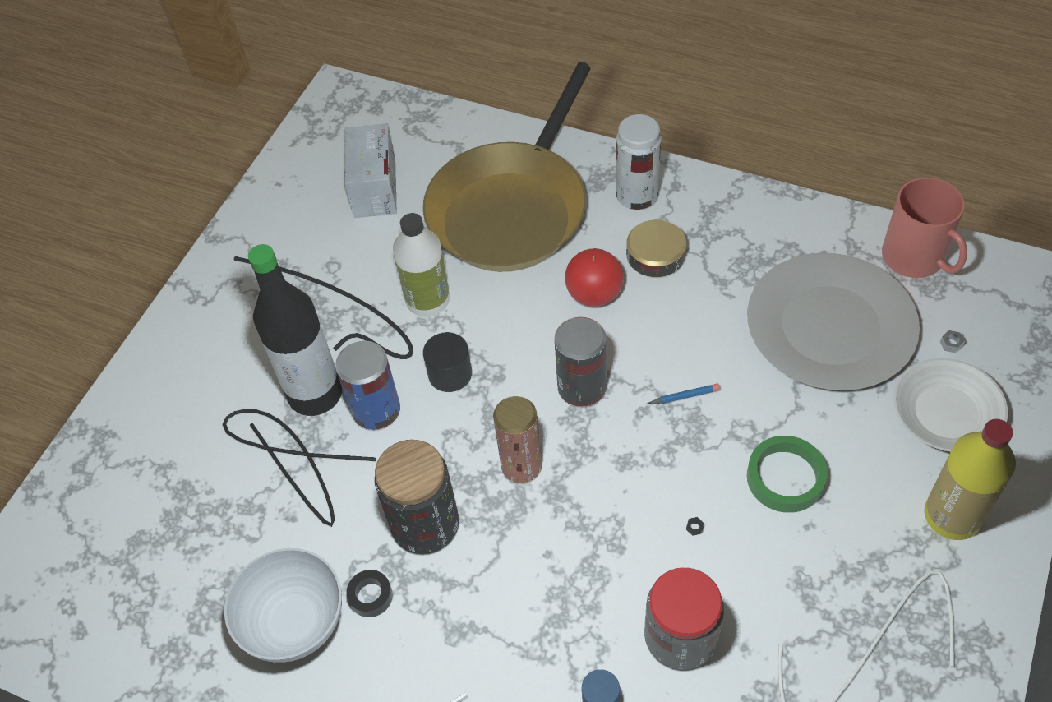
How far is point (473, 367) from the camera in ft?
5.302

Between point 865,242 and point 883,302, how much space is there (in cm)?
11.4

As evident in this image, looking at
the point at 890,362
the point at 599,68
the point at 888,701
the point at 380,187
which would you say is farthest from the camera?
the point at 599,68

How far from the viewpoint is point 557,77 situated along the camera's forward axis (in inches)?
110.50

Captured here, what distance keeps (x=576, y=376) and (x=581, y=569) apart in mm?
244

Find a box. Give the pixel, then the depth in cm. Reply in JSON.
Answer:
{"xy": [370, 170], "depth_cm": 172.8}

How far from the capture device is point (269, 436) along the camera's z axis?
1.573m

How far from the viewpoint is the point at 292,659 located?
134.8cm

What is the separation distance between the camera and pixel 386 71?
2.854 meters

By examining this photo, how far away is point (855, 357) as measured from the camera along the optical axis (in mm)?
1585

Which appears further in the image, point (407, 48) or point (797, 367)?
point (407, 48)

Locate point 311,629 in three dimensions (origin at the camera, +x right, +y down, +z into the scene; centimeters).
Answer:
(-25.8, 33.5, 141.3)

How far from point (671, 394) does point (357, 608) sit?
1.623 ft

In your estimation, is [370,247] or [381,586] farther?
[370,247]

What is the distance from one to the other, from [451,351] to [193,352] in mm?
382

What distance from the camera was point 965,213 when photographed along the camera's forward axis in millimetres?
2502

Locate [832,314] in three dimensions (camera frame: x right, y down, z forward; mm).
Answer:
(424, -51, 1626)

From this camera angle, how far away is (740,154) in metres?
2.633

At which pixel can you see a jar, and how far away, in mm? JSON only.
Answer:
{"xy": [683, 618], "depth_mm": 1285}
